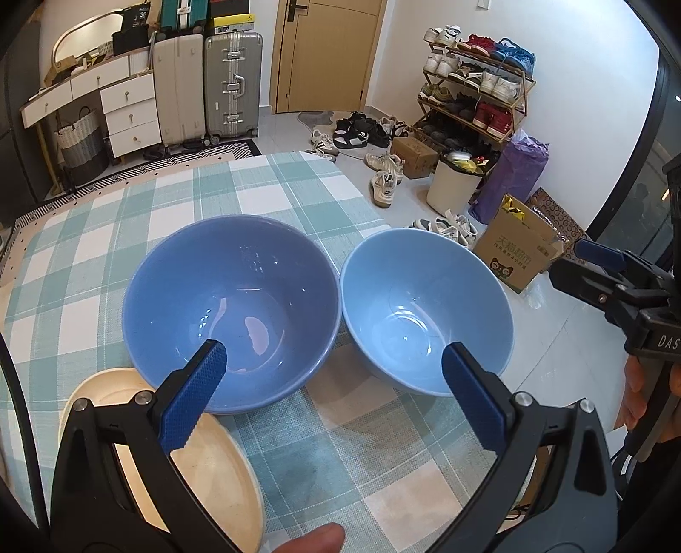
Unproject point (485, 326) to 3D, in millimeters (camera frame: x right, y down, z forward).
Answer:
(177, 70, 260)

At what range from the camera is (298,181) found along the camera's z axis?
1.720 ft

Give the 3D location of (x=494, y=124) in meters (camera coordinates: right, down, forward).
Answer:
(1.012, -0.878, 1.220)

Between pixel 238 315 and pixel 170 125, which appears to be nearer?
pixel 238 315

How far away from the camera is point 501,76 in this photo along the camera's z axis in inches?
40.61

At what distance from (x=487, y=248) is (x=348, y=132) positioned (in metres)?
1.35

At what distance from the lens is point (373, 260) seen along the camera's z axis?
292 mm

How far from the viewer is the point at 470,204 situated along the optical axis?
1.57 metres

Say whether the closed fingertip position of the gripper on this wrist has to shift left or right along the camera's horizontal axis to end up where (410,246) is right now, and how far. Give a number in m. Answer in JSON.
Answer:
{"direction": "right", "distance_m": 0.095}

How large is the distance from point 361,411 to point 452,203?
143.0cm

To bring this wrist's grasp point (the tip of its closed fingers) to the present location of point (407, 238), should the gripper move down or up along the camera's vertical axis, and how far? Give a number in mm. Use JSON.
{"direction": "up", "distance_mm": 68}

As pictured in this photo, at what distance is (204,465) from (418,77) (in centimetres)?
263.6

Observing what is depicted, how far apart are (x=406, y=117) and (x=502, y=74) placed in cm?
116.8

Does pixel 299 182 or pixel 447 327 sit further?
pixel 299 182

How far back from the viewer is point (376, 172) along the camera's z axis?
64.06 inches

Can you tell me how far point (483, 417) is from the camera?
63 mm

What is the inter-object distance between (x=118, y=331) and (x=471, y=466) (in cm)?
46.8

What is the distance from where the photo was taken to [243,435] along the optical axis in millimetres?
212

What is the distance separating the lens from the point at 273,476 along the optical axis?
0.612 feet

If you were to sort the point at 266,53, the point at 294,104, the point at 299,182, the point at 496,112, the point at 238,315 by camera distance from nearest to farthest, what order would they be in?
the point at 238,315, the point at 299,182, the point at 496,112, the point at 266,53, the point at 294,104

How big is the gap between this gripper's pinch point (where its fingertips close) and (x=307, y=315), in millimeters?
121

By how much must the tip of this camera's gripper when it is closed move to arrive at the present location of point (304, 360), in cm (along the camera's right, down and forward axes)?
(-2.4, 4.6, 8.0)

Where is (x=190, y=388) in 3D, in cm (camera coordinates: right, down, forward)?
(-4.9, 4.2, 7.3)

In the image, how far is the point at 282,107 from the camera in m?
2.22

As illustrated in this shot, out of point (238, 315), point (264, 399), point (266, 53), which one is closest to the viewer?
point (264, 399)

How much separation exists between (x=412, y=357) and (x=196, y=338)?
0.24 metres

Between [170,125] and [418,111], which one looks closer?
[170,125]
